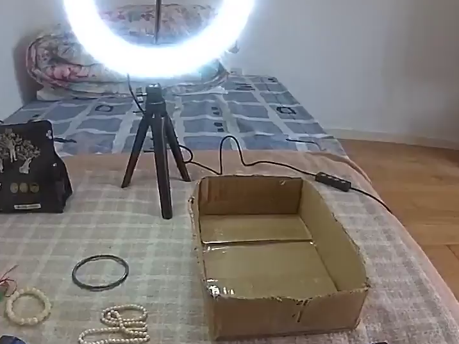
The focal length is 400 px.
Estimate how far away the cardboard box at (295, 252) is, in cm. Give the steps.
True size ≈ 19.7 cm
Endpoints: (198, 259), (357, 248)
Size in pixels = √((357 − 198)² + (259 − 248)²) = 159 px
Depth = focal length × true size ÷ size in pixels = 400 × 19.7 ÷ 159 = 49.6 cm
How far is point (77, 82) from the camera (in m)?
1.305
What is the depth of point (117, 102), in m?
1.275
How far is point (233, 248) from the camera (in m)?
0.518
